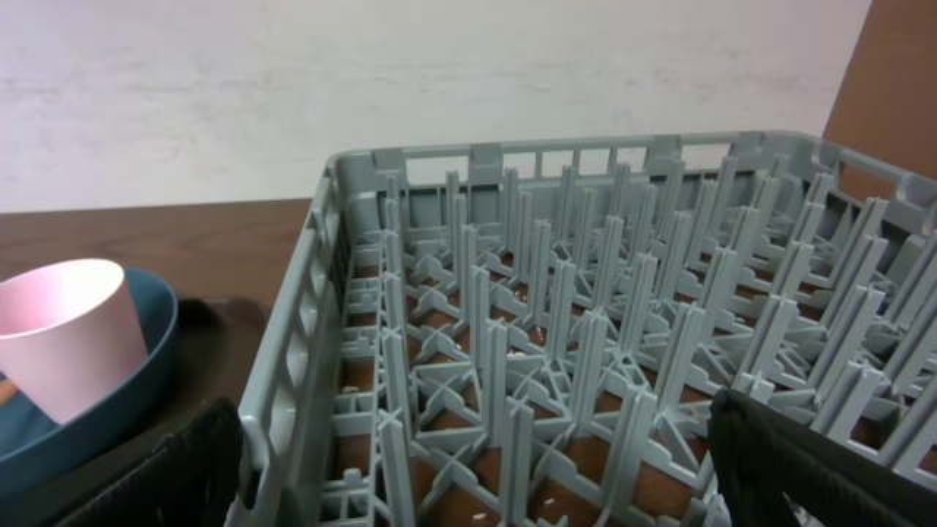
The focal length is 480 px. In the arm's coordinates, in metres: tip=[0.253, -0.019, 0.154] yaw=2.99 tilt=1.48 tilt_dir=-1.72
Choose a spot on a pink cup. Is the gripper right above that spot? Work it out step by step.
Pink cup: pixel (73, 346)
Where the gripper would land: below the picture
Gap right in the picture ≈ -0.213 m
Gap up in the picture ≈ 0.131 m
Picture right, in the arm's axes = (cos(yaw), sin(yaw)) = (cos(2.99), sin(2.99)) = (-0.989, 0.151)
Picture up, in the arm's axes = (-sin(yaw), cos(yaw)) = (-0.151, -0.989)
Move = gap right × picture right + gap up × picture up = -0.213 × (-0.989, 0.151) + 0.131 × (-0.151, -0.989) = (0.191, -0.162) m
New position = tip + move = (0.253, -0.019) + (0.191, -0.162) = (0.444, -0.181) m
Length of the move = √(0.191² + (-0.162)²) = 0.250 m
Lined up (within 0.02 m)? 0.250 ≥ 0.02, so no
